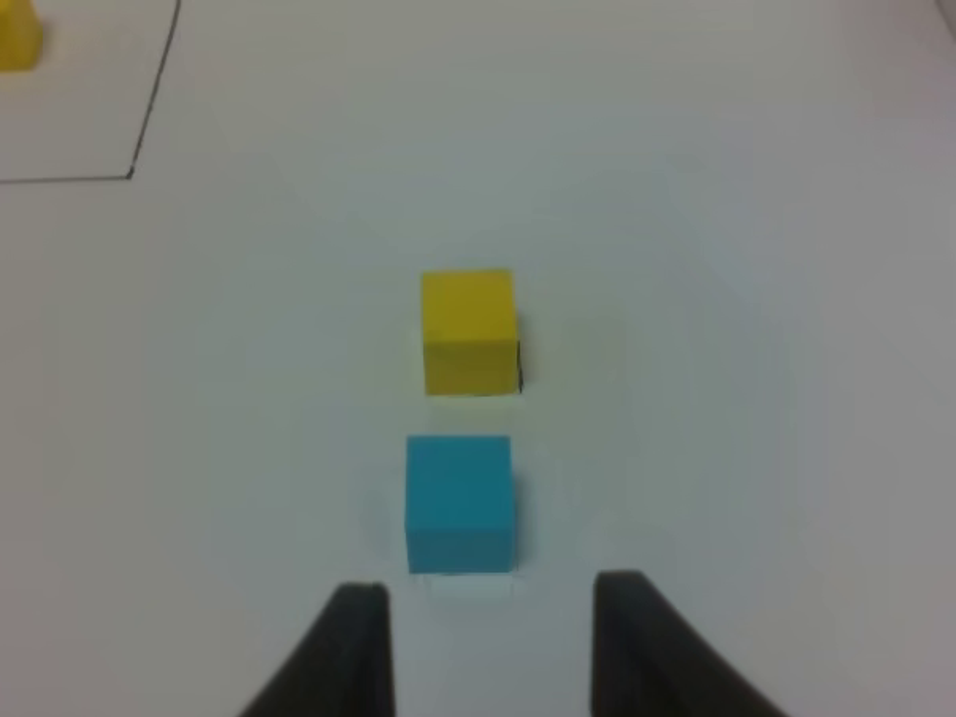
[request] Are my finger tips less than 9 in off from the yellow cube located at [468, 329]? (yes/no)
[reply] No
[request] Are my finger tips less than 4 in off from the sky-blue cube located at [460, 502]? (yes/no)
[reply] No
